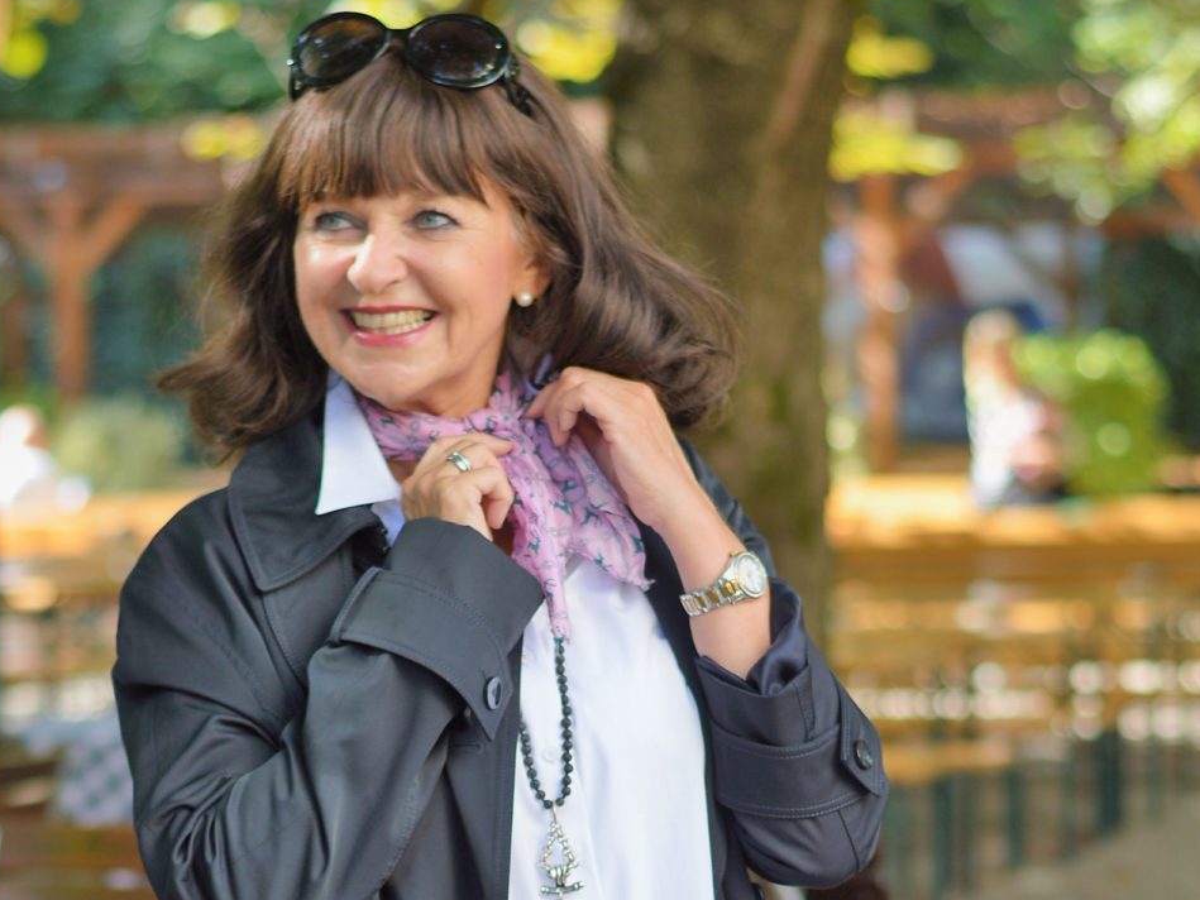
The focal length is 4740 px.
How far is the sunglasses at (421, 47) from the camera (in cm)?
291.9
